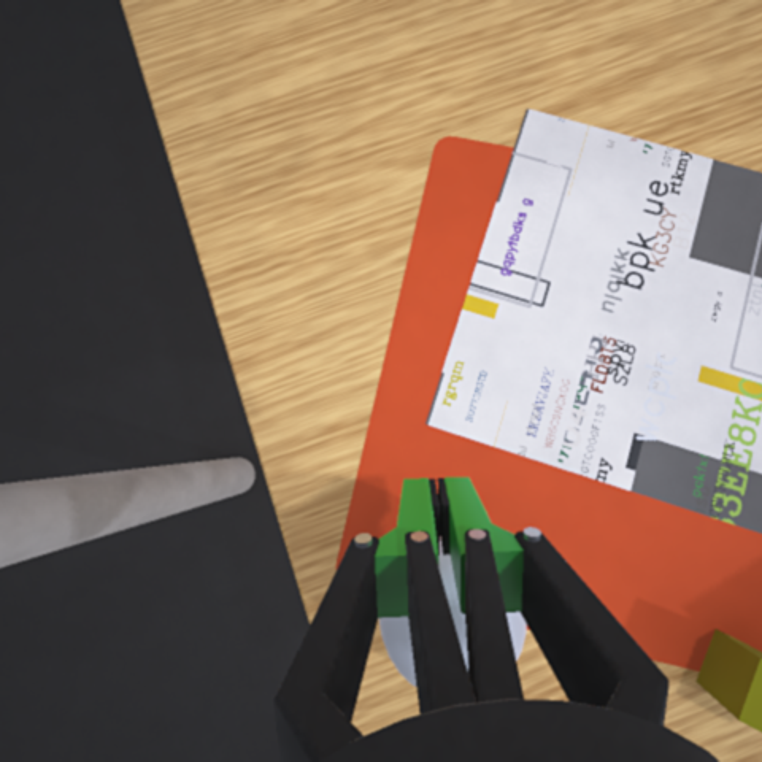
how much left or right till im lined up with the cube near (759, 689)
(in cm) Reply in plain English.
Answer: The lateral offset of the cube near (759, 689) from the gripper fingertips is 14.8 centimeters right.
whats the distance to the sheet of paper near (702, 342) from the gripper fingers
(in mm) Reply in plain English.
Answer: The gap between the jaw tips and the sheet of paper near (702, 342) is about 190 millimeters.
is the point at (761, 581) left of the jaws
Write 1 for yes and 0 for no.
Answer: 0
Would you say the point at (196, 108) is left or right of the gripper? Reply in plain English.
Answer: From the hand's current position, the point at (196, 108) is to the left.
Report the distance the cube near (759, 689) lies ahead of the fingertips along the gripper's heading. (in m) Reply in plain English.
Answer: The approach depth from the fingertips to the cube near (759, 689) is about 0.005 meters.
